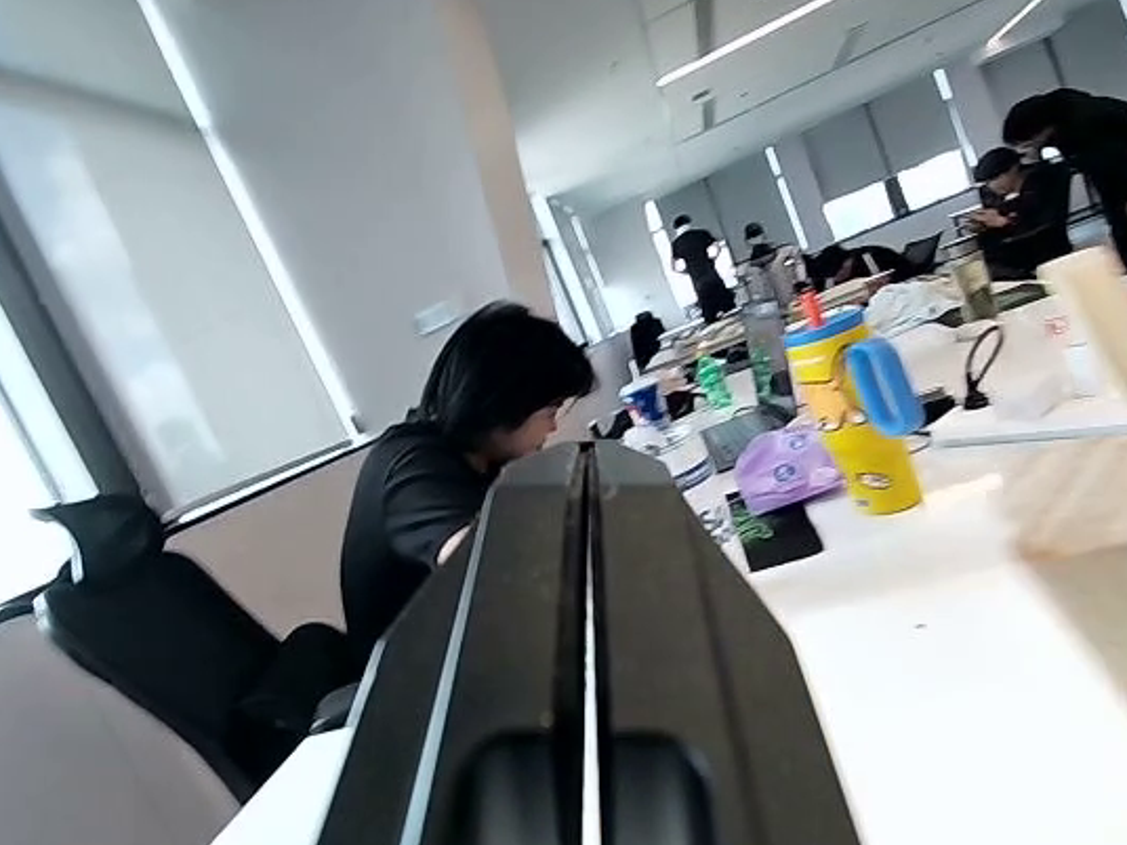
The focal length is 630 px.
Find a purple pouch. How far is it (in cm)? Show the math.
Location: (787, 467)
Endpoints: (773, 431), (796, 501)
Size in the image = √((796 − 773)² + (501 − 431)²) = 74 px
Physical size ≈ 8.8 cm
Depth = focal length × physical size / size in the image = 630 × 8.8 / 74 = 74.9 cm
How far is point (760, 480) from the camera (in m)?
0.77
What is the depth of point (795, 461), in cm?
75.1
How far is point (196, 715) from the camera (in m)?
0.95
